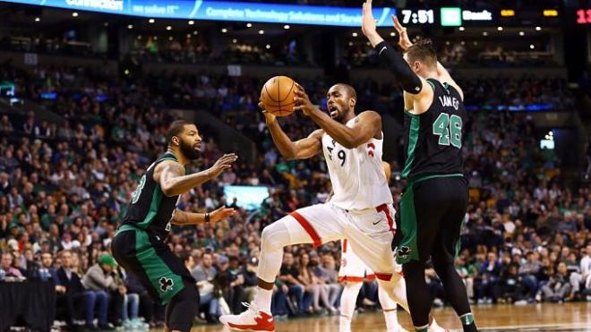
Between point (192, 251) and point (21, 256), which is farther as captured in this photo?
point (192, 251)

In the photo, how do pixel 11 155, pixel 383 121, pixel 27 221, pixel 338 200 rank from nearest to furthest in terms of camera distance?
pixel 338 200
pixel 27 221
pixel 11 155
pixel 383 121

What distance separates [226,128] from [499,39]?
17.0m

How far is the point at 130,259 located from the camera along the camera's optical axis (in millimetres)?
8148

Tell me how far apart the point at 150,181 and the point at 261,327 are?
1.75 meters

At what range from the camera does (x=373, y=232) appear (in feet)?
29.8

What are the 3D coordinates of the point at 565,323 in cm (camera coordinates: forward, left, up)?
(1355, -374, -218)

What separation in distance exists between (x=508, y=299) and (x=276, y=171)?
8.63m

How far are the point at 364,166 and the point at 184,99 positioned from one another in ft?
80.1

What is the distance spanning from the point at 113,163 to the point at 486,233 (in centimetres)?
977

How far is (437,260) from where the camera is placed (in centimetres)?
805

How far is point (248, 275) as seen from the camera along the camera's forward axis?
18328 millimetres

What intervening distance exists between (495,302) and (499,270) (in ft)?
3.35

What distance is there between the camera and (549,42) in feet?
141

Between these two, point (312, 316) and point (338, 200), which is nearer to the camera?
point (338, 200)

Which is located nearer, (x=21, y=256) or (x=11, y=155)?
(x=21, y=256)

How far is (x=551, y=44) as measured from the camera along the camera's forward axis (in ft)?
141

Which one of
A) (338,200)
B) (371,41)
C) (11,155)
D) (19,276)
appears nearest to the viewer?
(371,41)

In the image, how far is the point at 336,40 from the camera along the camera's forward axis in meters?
40.6

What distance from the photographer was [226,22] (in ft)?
122

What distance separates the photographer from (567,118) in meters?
38.1

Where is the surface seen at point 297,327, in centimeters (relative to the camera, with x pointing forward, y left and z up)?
(1539, -4, -253)

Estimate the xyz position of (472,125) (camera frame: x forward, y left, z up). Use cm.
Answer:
(3556, -643, 146)
